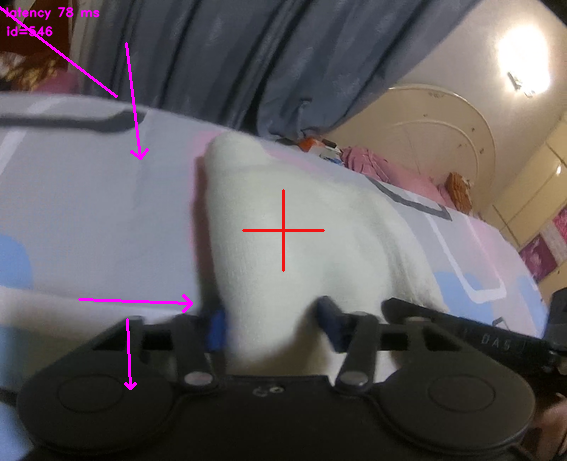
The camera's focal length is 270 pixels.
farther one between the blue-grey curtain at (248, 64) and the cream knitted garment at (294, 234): blue-grey curtain
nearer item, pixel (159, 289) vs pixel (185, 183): pixel (159, 289)
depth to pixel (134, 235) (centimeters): 15.8
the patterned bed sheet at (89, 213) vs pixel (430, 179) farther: pixel (430, 179)
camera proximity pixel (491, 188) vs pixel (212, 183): pixel (212, 183)
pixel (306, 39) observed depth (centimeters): 79.0
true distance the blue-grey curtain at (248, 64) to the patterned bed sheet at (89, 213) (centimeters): 101.5
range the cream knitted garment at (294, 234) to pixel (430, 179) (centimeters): 180.1
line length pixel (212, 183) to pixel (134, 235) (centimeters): 6.6
